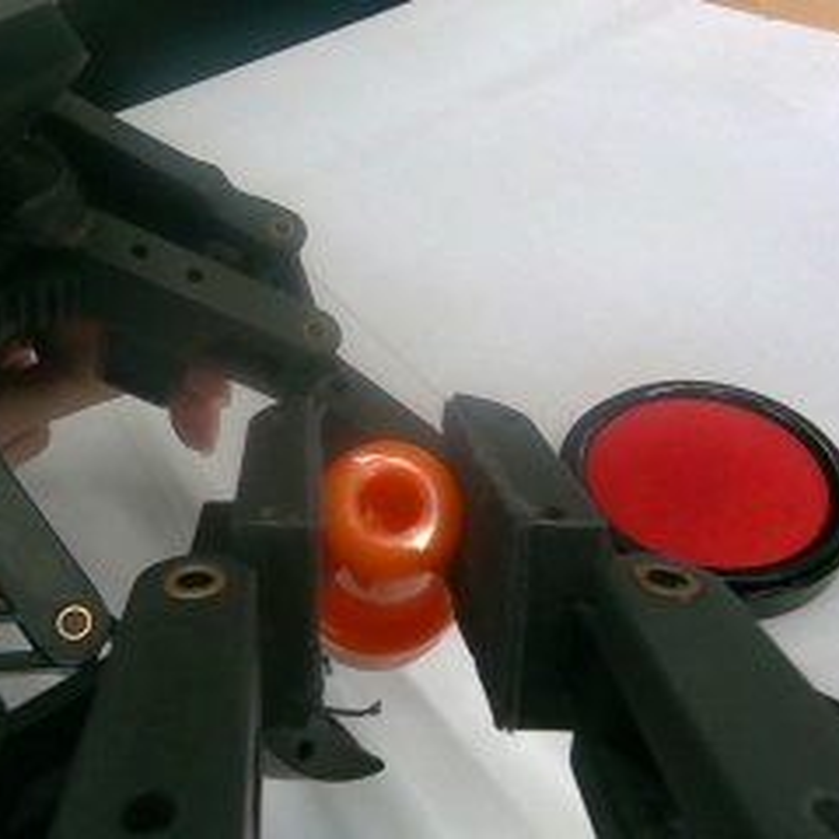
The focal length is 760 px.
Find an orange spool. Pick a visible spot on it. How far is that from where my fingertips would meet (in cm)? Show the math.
Where the fingertips would meet: at (376, 477), depth: about 11.2 cm
Orange spool: at (393, 498), depth: about 9.7 cm
Ahead = object depth - fingertip depth = 9.7 - 11.2 = -1.5 cm
Right of the fingertips: about 0.1 cm
Down from the fingertips: about 0.2 cm
Total distance = sqrt(ahead^2 + right^2 + down^2) = sqrt((-1.5)^2 + 0.1^2 + 0.2^2) = 1.5 cm
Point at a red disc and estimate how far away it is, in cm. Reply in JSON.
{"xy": [707, 480], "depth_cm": 18.7}
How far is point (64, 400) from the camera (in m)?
0.167
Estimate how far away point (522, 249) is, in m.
0.290
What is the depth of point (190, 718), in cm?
5.2
